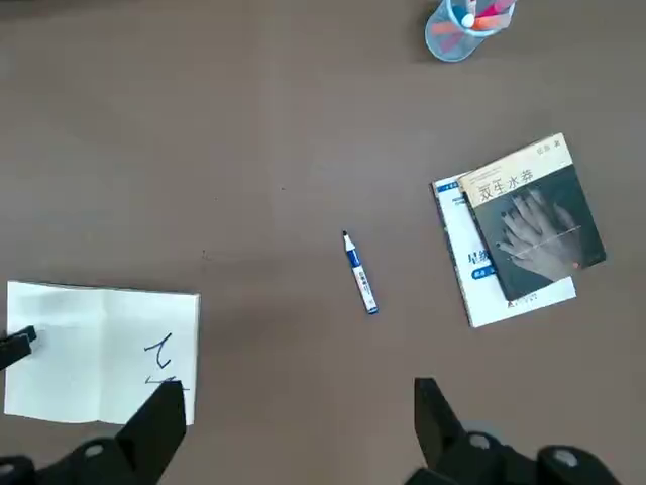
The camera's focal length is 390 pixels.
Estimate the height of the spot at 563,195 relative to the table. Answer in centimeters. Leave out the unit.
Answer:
2.9
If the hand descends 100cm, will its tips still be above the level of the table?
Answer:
No.
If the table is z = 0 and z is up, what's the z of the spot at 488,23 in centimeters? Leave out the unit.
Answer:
10.0
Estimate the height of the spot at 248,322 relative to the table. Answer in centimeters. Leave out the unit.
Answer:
0.0
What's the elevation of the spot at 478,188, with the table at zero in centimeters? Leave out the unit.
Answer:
2.4
